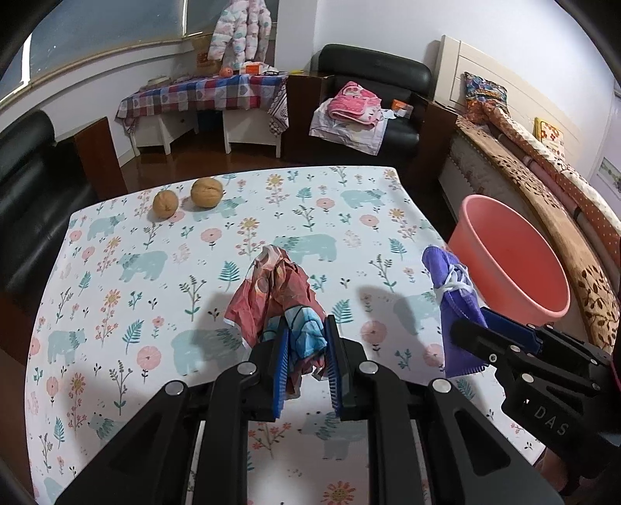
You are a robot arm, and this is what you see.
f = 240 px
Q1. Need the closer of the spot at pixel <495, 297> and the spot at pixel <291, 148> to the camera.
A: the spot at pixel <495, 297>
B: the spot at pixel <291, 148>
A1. A

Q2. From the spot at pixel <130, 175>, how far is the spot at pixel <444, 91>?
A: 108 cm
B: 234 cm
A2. B

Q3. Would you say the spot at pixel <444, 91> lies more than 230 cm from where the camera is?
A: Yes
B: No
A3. B

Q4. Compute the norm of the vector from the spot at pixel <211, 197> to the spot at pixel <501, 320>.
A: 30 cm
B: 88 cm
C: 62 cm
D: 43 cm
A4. A

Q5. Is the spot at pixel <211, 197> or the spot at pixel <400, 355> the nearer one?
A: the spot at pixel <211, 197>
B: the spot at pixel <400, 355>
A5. B

